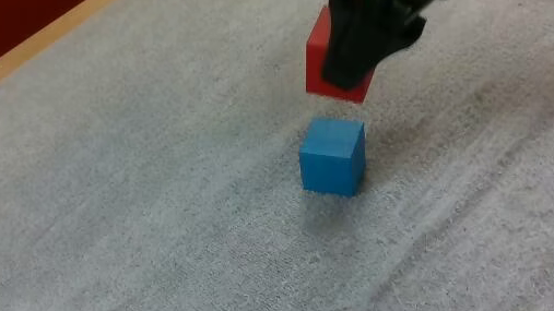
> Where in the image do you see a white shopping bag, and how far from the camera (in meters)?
I can't answer that: there isn't a white shopping bag in the photo.
